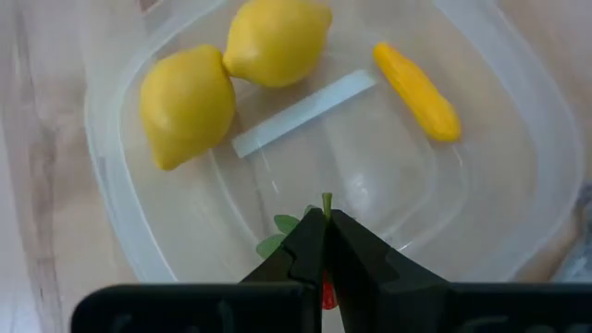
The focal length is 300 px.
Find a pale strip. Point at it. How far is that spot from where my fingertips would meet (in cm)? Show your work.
Where the fingertips would meet: at (326, 222), depth: about 11.0 cm
Pale strip: at (302, 113), depth: about 17.1 cm
Forward = object depth - fingertip depth = 17.1 - 11.0 = 6.1 cm
Right of the fingertips: about -0.8 cm
Down from the fingertips: about -5.1 cm
Straight-line distance = sqrt(forward^2 + right^2 + down^2) = sqrt(6.1^2 + (-0.8)^2 + (-5.1)^2) = 8.0 cm
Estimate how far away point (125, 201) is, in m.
0.182
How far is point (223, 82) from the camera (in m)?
0.143
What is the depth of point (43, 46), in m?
0.203
